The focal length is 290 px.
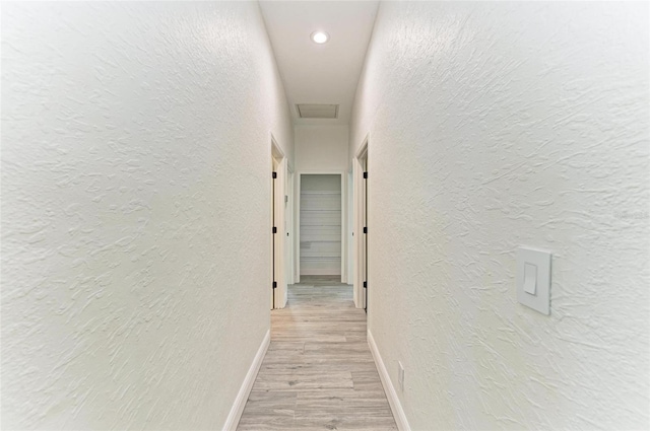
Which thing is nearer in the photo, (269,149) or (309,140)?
(269,149)

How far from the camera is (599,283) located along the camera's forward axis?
0.45m

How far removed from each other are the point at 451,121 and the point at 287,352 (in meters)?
2.16

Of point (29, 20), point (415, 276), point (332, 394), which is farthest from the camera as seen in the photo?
point (332, 394)

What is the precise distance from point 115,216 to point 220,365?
978 millimetres

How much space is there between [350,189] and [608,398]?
13.3ft

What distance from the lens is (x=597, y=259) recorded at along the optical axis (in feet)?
1.48

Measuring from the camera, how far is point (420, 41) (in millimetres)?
1194

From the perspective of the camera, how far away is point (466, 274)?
0.83 meters

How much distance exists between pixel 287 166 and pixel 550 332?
3.45 metres

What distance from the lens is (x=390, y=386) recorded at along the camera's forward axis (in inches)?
67.3

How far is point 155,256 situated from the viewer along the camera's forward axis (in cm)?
83

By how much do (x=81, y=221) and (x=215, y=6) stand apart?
117 cm

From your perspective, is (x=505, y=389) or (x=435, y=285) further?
(x=435, y=285)

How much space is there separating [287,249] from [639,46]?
155 inches

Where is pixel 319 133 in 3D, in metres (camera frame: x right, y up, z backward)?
(-0.09, 1.30, -4.51)

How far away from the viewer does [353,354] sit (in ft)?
7.64

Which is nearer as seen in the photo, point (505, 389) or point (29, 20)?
point (29, 20)

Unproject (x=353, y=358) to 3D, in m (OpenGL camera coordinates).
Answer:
(0.23, -1.14, -2.26)

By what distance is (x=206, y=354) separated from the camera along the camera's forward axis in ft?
3.90

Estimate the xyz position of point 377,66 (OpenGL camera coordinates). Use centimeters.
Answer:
(38, 109, -209)

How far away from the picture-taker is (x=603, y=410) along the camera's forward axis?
45cm

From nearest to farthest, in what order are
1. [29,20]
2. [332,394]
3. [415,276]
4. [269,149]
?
[29,20] → [415,276] → [332,394] → [269,149]
